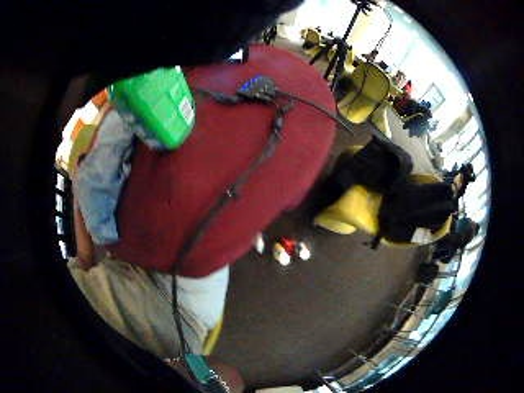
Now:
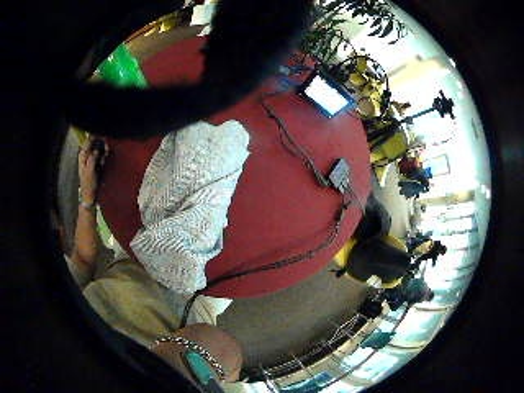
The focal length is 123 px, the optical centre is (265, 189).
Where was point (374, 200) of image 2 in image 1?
[379, 142]
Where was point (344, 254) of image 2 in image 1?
[372, 218]
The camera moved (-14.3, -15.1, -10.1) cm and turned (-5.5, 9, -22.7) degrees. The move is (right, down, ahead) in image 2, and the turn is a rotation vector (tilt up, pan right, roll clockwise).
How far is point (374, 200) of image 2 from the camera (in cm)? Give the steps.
In image 1: (379, 142)
Lens distortion: too large to triangulate
Estimated depth ~ 66.9 cm
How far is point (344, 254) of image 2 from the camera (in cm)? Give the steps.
In image 1: (372, 218)
Lens distortion: too large to triangulate
Estimated depth ~ 63.4 cm
